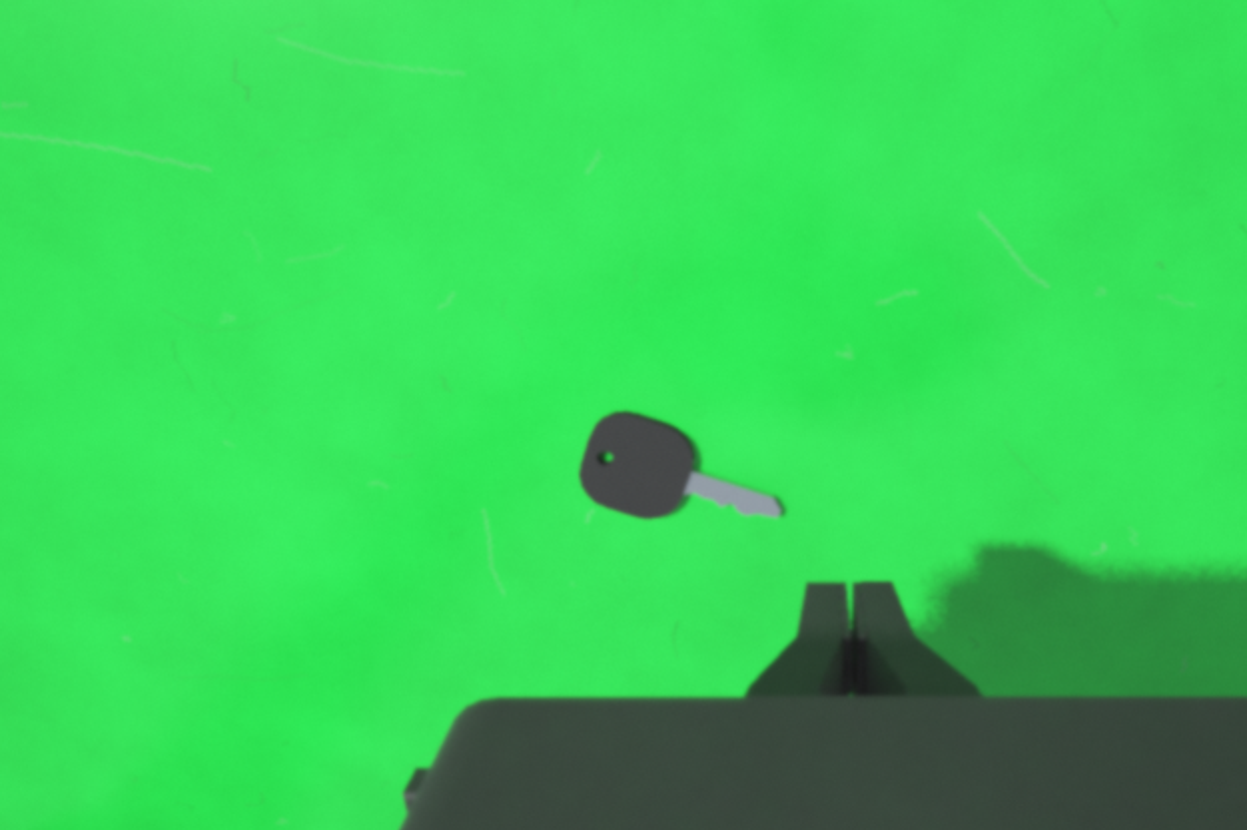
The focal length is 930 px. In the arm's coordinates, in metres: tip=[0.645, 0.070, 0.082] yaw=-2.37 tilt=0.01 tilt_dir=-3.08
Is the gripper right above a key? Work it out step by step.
Key: at (655, 471)
Where the gripper would land: (831, 476)
Offset right in the picture ≈ -0.045 m
Offset up in the picture ≈ 0.004 m
Picture right, in the arm's axes = (cos(yaw), sin(yaw)) = (cos(-2.37), sin(-2.37)) = (-0.717, -0.697)
Picture up, in the arm's axes = (-sin(yaw), cos(yaw)) = (0.697, -0.717)
Move = offset right · picture right + offset up · picture up = -0.045 · (-0.717, -0.697) + 0.004 · (0.697, -0.717) = (0.035, 0.028) m
Target = tip + move = (0.645, 0.070) + (0.035, 0.028) = (0.680, 0.098) m
Length of the move = √(0.035² + 0.028²) = 0.045 m
Lined up (within 0.02 m)? 0.045 ≥ 0.02, so no
